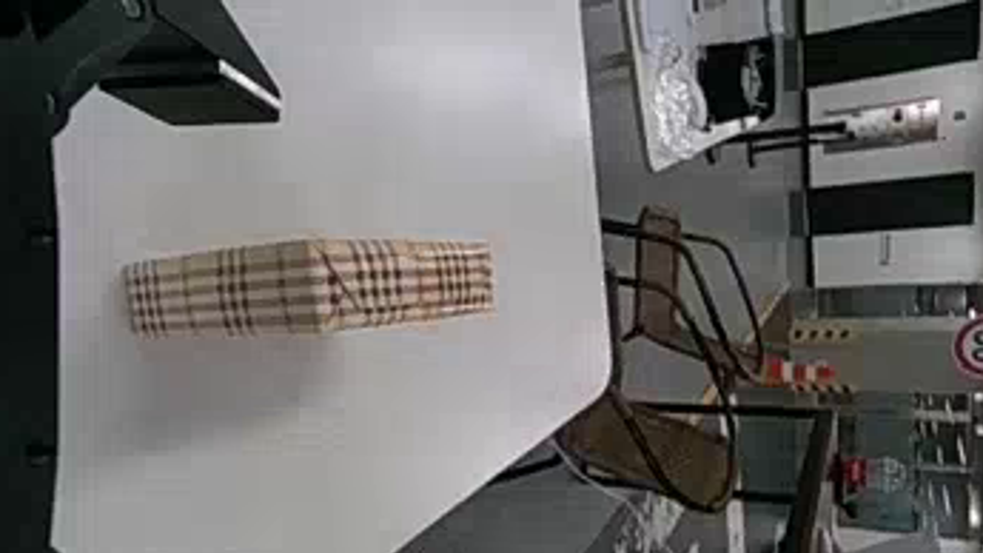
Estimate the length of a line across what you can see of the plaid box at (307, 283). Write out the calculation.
True size: about 2.9 cm
Edges: (306, 240), (309, 331)
Size in the image = sqrt((309 - 306)^2 + (331 - 240)^2) = 91 px
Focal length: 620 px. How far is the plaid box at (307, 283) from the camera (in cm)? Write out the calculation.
Distance = focal length * true size / size in the image = 620 * 2.9 / 91 = 19.8 cm
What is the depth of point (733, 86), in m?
1.48
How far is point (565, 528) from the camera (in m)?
2.66
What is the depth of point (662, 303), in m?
1.85
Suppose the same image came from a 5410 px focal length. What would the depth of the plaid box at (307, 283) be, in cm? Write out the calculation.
Distance = focal length * true size / size in the image = 5410 * 2.9 / 91 = 172.4 cm
